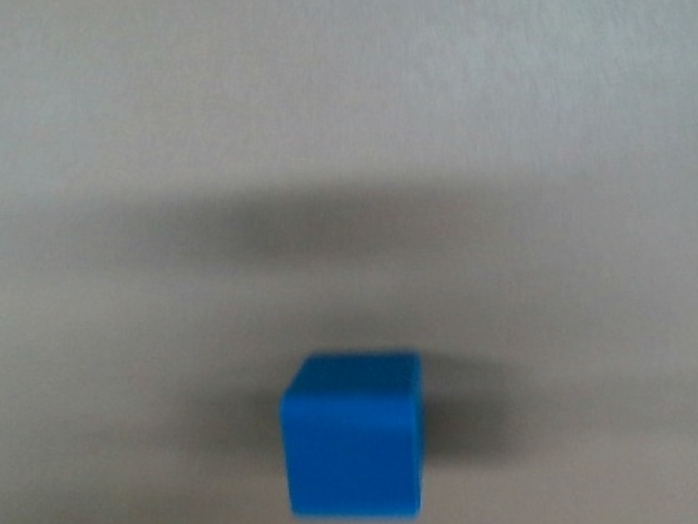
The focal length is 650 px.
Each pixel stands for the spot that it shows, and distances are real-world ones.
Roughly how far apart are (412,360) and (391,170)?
76 mm

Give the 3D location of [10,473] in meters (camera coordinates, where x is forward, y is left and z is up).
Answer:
(0.306, 0.160, -0.100)

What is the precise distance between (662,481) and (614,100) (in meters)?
0.159

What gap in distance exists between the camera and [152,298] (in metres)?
0.278

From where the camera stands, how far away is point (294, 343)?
0.273m

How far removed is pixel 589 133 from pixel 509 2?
56 mm

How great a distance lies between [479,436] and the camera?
26.8 cm

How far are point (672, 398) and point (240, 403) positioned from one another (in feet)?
0.602

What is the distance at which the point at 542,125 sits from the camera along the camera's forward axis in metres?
0.242

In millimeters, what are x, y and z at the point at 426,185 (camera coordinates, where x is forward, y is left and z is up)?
(253, -30, 29)

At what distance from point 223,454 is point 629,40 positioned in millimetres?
236

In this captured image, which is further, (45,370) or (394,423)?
(45,370)

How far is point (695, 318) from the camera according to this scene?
0.246 meters

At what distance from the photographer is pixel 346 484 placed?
228 mm

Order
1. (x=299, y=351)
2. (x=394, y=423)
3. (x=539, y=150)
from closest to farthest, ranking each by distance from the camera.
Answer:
(x=394, y=423)
(x=539, y=150)
(x=299, y=351)

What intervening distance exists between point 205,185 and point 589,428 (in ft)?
0.616

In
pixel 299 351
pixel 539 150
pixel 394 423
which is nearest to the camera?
pixel 394 423

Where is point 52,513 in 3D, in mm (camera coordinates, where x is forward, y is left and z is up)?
(307, 143, -121)

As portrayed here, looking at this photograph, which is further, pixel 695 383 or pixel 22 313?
pixel 22 313

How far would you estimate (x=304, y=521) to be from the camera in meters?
0.289

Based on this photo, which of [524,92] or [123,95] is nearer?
[524,92]

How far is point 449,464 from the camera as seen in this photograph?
27.3 cm

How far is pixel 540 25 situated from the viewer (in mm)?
236
